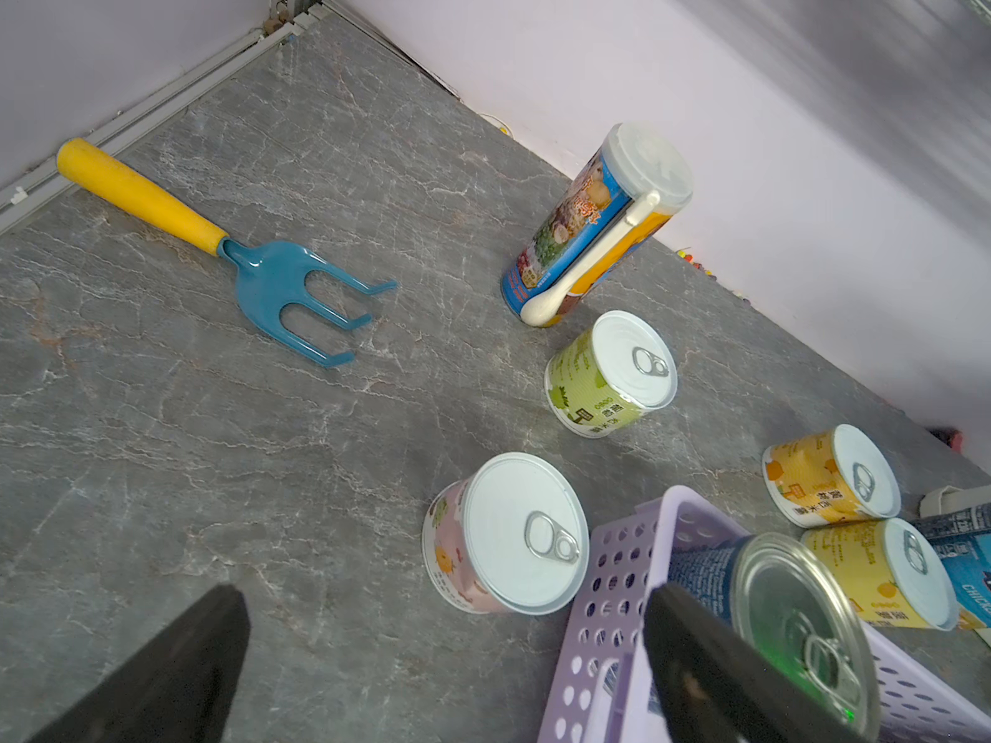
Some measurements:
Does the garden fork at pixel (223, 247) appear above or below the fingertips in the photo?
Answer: above
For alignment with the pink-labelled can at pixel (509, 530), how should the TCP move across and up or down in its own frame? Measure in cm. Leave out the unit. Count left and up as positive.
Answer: (-3.7, -8.1)
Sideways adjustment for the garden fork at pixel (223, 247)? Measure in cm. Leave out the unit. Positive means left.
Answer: 14.3
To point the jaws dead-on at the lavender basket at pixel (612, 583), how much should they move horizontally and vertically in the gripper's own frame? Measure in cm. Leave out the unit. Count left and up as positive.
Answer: (-10.6, -13.7)
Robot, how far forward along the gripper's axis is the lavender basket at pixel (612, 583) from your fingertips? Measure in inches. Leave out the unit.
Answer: 4.4
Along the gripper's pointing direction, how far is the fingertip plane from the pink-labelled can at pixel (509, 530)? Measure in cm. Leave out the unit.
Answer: 9.7
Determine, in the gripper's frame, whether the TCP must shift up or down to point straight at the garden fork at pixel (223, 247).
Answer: up
